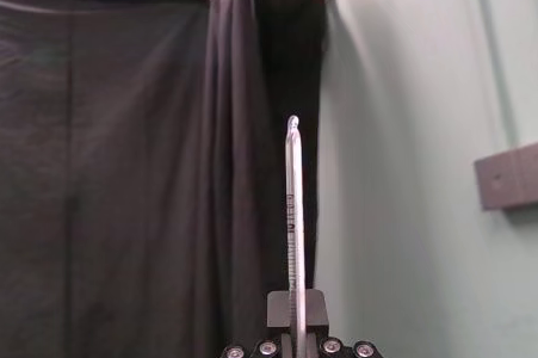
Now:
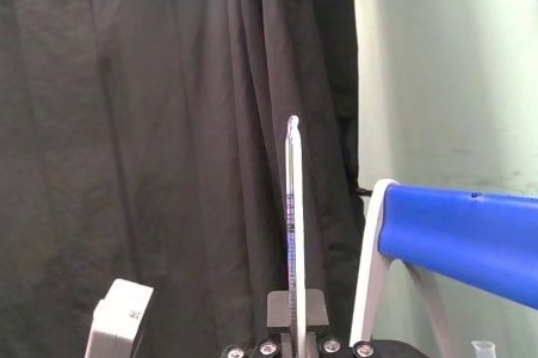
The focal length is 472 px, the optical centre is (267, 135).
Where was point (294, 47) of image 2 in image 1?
[259, 215]
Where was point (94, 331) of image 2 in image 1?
out of view
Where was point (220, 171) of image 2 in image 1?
[172, 326]
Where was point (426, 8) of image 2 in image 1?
[383, 185]
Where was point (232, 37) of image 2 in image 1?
[201, 194]
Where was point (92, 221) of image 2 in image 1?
out of view
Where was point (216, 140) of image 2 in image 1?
[173, 292]
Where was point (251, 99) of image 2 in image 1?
[212, 258]
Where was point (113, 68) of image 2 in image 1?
[80, 208]
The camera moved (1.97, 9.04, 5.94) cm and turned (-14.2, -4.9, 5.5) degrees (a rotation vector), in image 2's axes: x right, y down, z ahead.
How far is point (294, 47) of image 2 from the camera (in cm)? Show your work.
Match in image 1: (259, 215)
Lens distortion: small
Without the rotation = (259, 215) rotated by (14.2, 4.9, -5.5) degrees = (301, 96)
Parallax in y = 96 − 47 = 49 px
Pixels from centre = 96 − 135 = -39 px
Depth = (focal length × move down − pixels from centre × move ahead) / parallax = (472 × 9.04 − (-39) × 5.94) / 49 = (4266.88 − (-231.66)) / 49 = 4498.54 / 49 = 91.8 cm
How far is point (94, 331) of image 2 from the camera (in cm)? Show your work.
Match in image 1: out of view, so can't triangulate
Depth by eye ≈ 24.0 cm
